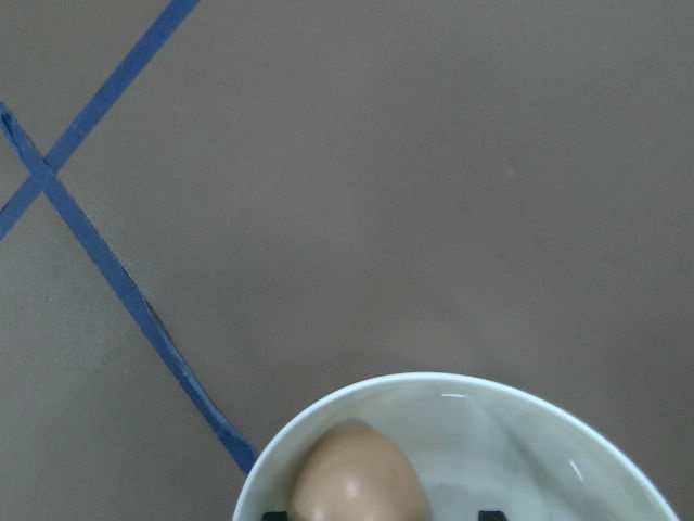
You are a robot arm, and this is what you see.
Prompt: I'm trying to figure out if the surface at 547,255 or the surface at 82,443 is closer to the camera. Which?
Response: The surface at 547,255.

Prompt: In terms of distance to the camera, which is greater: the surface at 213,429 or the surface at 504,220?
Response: The surface at 213,429.

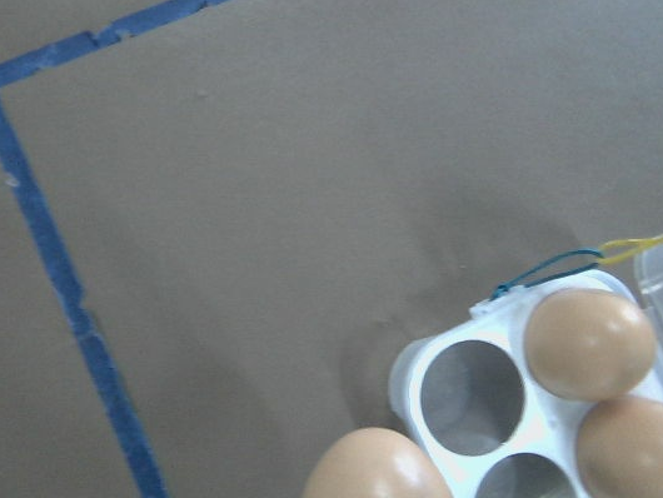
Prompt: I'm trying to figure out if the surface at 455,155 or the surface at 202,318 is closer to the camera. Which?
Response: The surface at 202,318.

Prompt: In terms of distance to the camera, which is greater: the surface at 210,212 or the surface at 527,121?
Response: The surface at 527,121.

